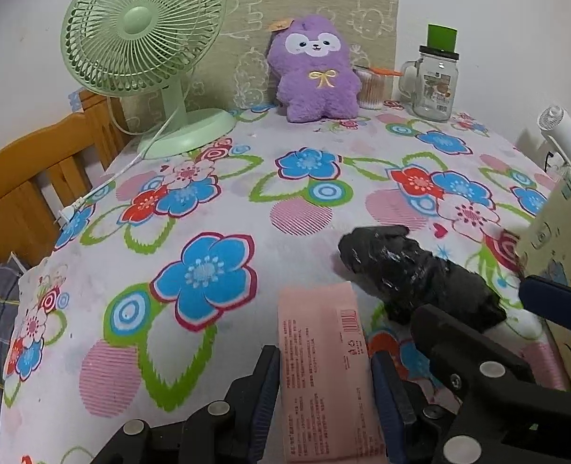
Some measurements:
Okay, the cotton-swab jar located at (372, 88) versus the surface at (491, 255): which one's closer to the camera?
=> surface at (491, 255)
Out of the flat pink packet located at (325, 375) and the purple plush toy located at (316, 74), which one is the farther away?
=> purple plush toy
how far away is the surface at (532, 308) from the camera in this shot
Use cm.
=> 10.0
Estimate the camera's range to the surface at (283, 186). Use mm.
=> 291
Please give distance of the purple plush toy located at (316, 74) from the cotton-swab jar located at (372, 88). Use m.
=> 0.128
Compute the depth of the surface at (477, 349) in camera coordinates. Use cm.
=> 6.3
